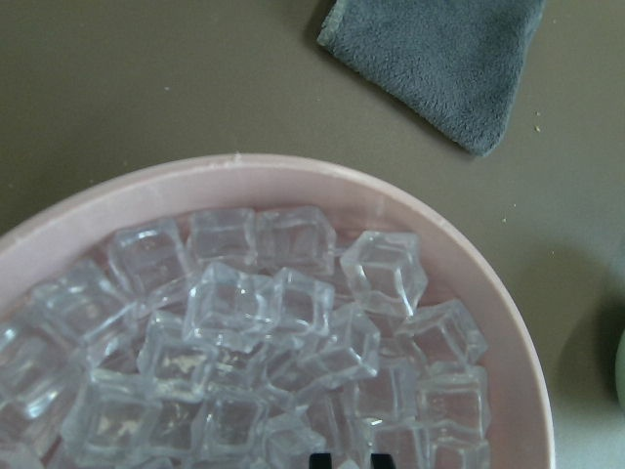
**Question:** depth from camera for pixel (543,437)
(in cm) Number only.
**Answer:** 17.3

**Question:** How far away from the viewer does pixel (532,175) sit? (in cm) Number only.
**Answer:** 29.7

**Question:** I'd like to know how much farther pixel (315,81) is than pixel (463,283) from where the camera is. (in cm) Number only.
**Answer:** 6.8

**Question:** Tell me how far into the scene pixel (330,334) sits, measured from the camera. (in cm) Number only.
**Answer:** 14.9

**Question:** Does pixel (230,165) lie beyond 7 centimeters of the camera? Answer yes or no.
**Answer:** Yes.

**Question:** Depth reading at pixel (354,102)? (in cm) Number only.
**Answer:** 24.6

